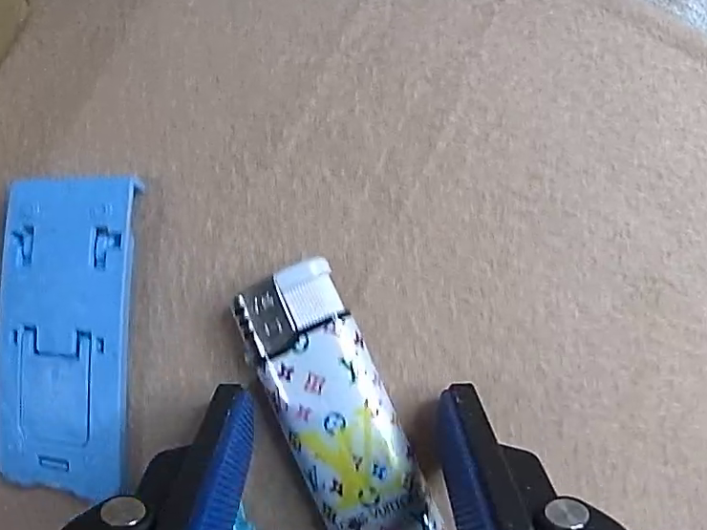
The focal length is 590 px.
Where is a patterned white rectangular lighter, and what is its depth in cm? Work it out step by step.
Location: (340, 434)
Edge pixels: (298, 468), (400, 423)
Apparent size = sqrt((400 - 298)^2 + (468 - 423)^2) = 111 px
True size: about 2.3 cm
Distance = focal length * true size / apparent size = 590 * 2.3 / 111 = 12.2 cm
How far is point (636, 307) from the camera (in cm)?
12.8
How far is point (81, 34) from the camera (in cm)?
15.2
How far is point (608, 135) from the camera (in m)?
0.14
